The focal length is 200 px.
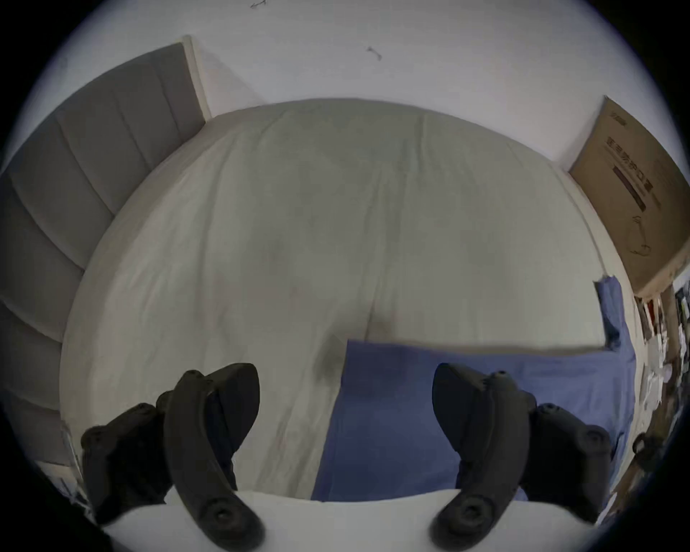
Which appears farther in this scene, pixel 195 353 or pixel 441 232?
pixel 441 232

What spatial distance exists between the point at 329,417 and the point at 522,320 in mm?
191

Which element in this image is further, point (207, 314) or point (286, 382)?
point (207, 314)

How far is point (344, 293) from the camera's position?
160 millimetres

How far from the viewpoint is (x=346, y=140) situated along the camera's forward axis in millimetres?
294

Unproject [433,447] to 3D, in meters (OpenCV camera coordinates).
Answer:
(0.060, 0.116, 0.098)

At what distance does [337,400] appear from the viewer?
121 mm

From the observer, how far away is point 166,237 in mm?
193

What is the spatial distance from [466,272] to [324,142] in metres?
0.288

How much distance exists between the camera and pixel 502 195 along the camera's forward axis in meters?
0.240

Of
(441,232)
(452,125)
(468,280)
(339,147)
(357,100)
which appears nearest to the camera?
(468,280)

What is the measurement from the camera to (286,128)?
0.330 metres

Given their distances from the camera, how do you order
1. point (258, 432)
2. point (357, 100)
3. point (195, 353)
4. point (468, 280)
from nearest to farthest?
point (258, 432) → point (195, 353) → point (468, 280) → point (357, 100)

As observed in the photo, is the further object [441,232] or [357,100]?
[357,100]

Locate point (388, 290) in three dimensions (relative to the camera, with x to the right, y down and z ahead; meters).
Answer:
(0.035, 0.011, 0.162)

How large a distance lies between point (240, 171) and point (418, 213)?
0.254 metres

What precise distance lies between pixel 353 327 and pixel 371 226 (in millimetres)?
100

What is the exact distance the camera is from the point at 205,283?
162mm

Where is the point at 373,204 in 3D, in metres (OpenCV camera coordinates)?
(0.031, -0.078, 0.211)

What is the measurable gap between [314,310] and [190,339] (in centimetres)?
11.2

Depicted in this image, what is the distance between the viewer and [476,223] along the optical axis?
204 mm

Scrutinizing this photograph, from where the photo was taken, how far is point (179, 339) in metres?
0.135

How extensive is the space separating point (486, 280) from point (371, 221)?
0.422 feet
